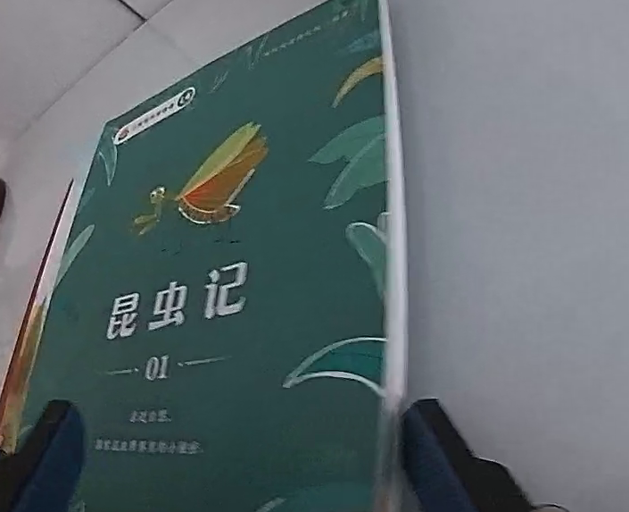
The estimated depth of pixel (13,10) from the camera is 350 mm.
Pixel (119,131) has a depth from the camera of 264 mm.
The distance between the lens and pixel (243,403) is 144 mm.
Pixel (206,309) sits 169 mm from the camera.
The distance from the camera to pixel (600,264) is 119 mm.
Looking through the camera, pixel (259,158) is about 187 mm away.
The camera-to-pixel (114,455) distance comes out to 163 mm.
